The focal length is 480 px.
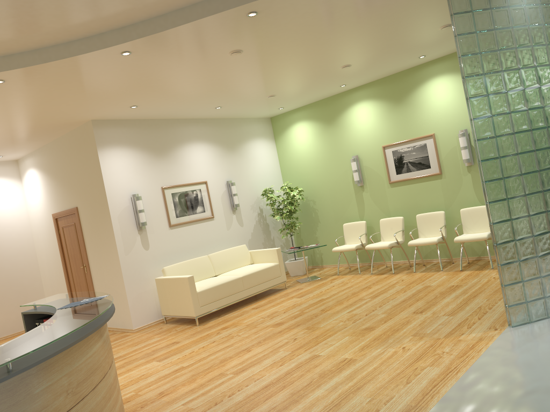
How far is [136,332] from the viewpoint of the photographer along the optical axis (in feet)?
24.0

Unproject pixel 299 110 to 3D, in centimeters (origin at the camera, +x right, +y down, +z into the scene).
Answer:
(50, -197, 977)

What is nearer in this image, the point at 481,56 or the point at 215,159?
the point at 481,56

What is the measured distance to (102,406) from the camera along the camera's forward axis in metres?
2.90

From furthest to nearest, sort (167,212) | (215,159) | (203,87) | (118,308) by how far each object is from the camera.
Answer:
(215,159)
(167,212)
(118,308)
(203,87)

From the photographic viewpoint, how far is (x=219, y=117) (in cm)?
918

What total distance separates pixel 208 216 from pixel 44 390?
6.34 metres

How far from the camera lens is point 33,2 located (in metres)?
3.73

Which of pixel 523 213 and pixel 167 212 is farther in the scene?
pixel 167 212

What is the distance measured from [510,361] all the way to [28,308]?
8.69 m

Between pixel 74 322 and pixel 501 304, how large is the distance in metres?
4.43

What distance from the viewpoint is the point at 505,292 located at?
4487 mm

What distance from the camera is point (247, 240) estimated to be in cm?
936

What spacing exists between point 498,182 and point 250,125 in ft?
20.1

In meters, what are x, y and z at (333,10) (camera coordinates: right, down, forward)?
(0.58, -1.94, 4.73)

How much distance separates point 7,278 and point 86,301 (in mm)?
6637

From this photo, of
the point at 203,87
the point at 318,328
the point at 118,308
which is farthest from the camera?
the point at 118,308

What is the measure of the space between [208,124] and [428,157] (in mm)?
4049

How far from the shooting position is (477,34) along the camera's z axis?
14.7 ft

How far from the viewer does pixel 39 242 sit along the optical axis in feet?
30.6

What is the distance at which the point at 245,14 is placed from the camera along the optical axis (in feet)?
14.4

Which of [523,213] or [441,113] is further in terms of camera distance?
[441,113]

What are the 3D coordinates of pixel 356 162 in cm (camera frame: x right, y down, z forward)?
(152, -81, 892)
